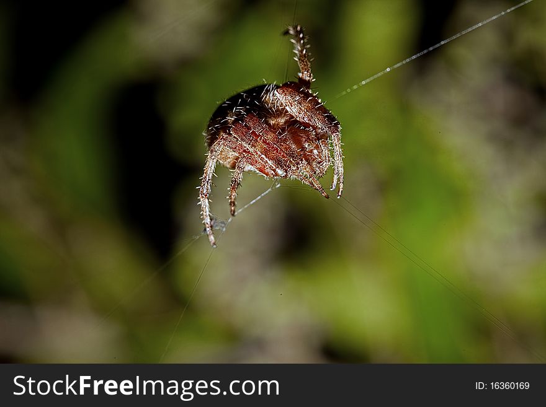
Question: Need depth of the spider near [273, 135] from the camera. Answer in a sentence.
Answer: The depth is 4.6 centimetres.

Question: Need depth of the point at [541, 309] from the camera. Answer in a sentence.
Answer: The depth is 6.3 centimetres.

Question: Need depth of the point at [434, 347] from the camera. Answer in a sentence.
Answer: The depth is 6.3 centimetres.

Question: Need depth of the point at [267, 103] from the camera. Answer in a sentence.
Answer: The depth is 4.7 centimetres.

Question: Need depth of the point at [242, 161] from the camera. Answer in a sentence.
Answer: The depth is 4.6 centimetres.

Question: Please compute the straight-line distance between the point at [434, 347] and the spider near [273, 135]. Answer in a sentence.
Answer: That's roughly 3.5 centimetres.

